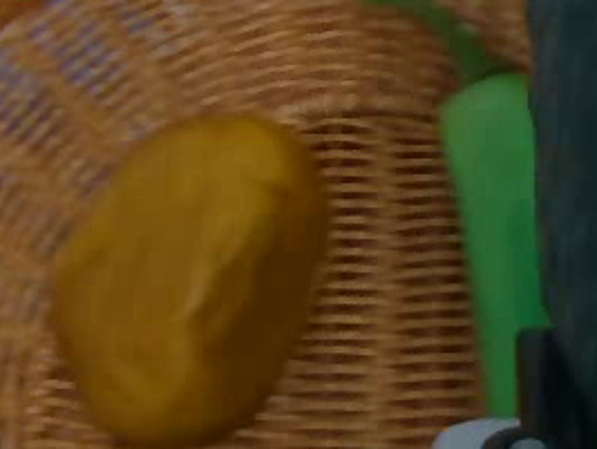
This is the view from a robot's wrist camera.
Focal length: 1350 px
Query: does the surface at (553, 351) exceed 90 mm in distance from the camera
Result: Yes.
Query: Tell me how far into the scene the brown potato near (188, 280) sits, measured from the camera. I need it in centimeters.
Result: 35.9 cm.
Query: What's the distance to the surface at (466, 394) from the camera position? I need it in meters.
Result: 0.357 m.
